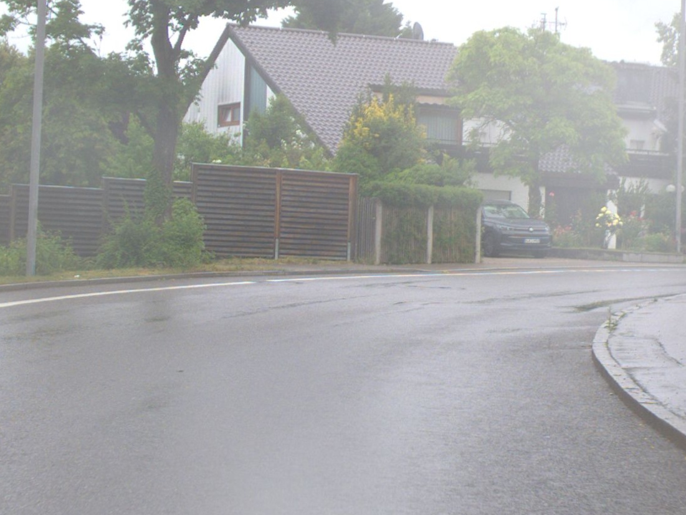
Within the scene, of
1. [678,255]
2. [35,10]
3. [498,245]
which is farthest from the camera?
[678,255]

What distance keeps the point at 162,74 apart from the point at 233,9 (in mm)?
2677

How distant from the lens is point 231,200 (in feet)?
157

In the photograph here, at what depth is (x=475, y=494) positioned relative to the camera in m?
10.7

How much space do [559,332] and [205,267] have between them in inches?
655

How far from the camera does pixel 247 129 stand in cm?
6943

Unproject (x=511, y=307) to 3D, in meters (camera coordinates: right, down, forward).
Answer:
(2.34, 0.69, 29.67)

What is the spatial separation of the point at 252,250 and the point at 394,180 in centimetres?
506

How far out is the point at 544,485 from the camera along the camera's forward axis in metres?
11.1

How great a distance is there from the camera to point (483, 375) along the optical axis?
698 inches

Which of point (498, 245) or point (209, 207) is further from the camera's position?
point (498, 245)

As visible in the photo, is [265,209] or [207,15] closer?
[207,15]

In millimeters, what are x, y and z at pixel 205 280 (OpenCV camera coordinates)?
(-2296, 379, 35806)

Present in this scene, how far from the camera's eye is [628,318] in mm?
23823

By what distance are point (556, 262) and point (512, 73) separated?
1478 cm

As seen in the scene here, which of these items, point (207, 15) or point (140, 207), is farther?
point (140, 207)

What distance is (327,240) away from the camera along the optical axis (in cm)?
4908

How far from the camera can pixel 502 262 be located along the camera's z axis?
5224cm

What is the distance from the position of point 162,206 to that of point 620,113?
27725 mm

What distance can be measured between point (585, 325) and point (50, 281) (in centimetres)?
1118

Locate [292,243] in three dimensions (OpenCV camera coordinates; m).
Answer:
(-1.14, -0.31, 48.46)

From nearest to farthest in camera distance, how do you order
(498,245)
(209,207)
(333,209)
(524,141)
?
(209,207) → (333,209) → (498,245) → (524,141)

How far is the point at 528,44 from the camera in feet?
213
